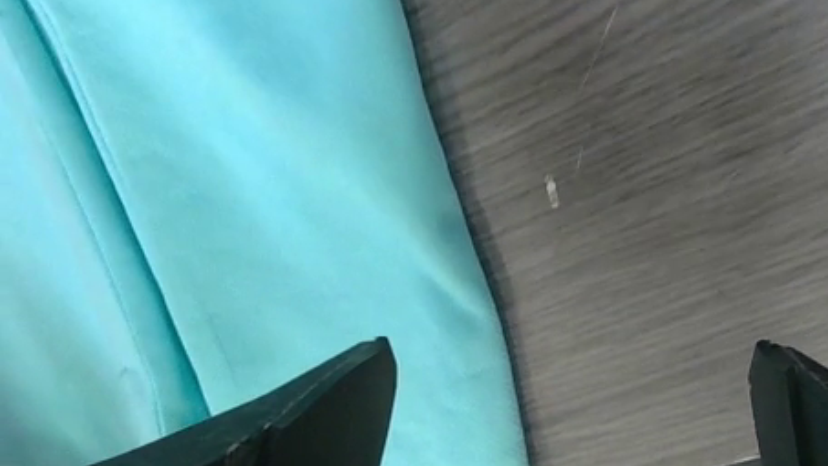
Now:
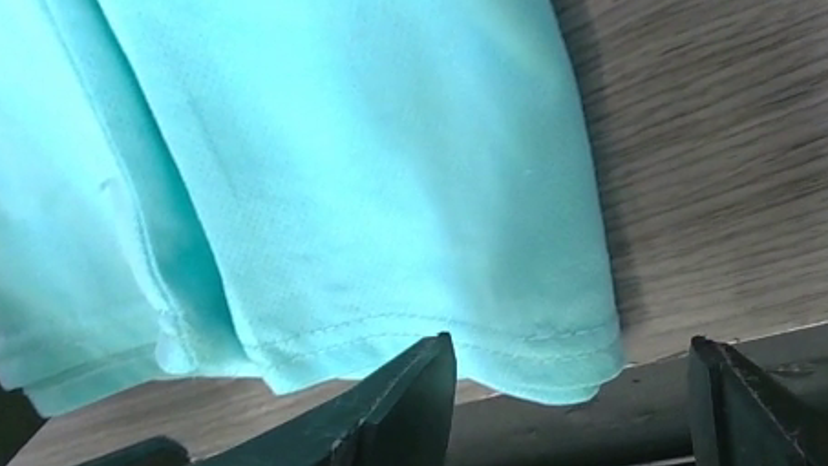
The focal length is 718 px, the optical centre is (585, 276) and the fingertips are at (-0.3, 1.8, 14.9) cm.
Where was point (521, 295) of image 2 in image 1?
[457, 461]
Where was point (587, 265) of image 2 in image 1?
[506, 438]
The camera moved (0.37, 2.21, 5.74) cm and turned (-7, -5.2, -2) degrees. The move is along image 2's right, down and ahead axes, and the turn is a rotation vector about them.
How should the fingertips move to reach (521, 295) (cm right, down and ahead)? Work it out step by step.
In image 1: (457, 461)
Lens distortion: small
Corrected for the turn = (457, 461) rotated by (7, 5.2, 2) degrees = (521, 365)
Parallax in y = 365 - 295 = 70 px
Pixels from centre = 365 - 276 = 89 px
Depth = (focal length · move down - pixels from centre · move ahead) / parallax = (718 · 2.21 - 89 · 5.74) / 70 = (1586.78 - 510.86) / 70 = 1075.92 / 70 = 15.4 cm
Right of the camera = (x - centre x) · depth / focal length = (521 - 585) · 15.4 / 718 = -1.4 cm
Down from the camera = (y - centre y) · depth / focal length = (295 - 276) · 15.4 / 718 = 0.4 cm
Offset = (right, down, depth) - fingertips = (-1.4, 0.4, 15.4) - (-0.3, 1.8, 14.9) = (-1.1, -1.4, 0.5) cm
Would closing now pinch that exact spot? maybe
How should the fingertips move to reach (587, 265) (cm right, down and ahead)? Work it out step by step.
In image 1: (506, 438)
Lens distortion: small
Corrected for the turn = (506, 438) rotated by (7, 5.2, 2) degrees = (568, 345)
Parallax in y = 345 - 265 = 80 px
Pixels from centre = 345 - 276 = 69 px
Depth = (focal length · move down - pixels from centre · move ahead) / parallax = (718 · 2.21 - 69 · 5.74) / 80 = (1586.78 - 396.06) / 80 = 1190.72 / 80 = 14.9 cm
Right of the camera = (x - centre x) · depth / focal length = (587 - 585) · 14.9 / 718 = 0.0 cm
Down from the camera = (y - centre y) · depth / focal length = (265 - 276) · 14.9 / 718 = -0.2 cm
Offset = (right, down, depth) - fingertips = (0.0, -0.2, 14.9) - (-0.3, 1.8, 14.9) = (0.3, -2.0, 0.0) cm
Would closing now pinch that exact spot? no
